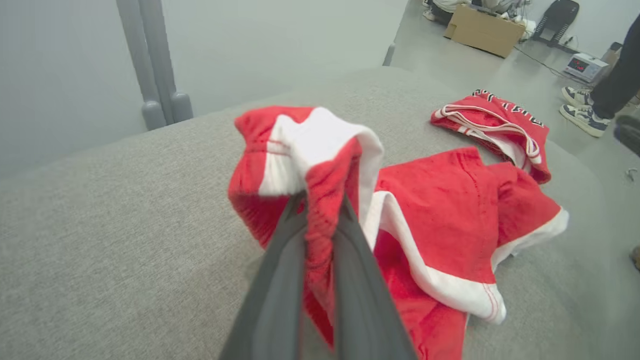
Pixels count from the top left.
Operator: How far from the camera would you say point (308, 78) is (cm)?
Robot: Somewhere near 87.0 cm.
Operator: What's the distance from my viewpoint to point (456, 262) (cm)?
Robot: 19.1 cm from the camera.
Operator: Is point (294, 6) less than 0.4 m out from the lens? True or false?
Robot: False
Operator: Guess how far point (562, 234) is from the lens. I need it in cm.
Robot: Depth: 30.2 cm.
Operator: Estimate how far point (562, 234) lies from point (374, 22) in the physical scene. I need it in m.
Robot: Estimated: 0.918 m.
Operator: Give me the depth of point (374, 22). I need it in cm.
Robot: Looks like 94.7 cm.
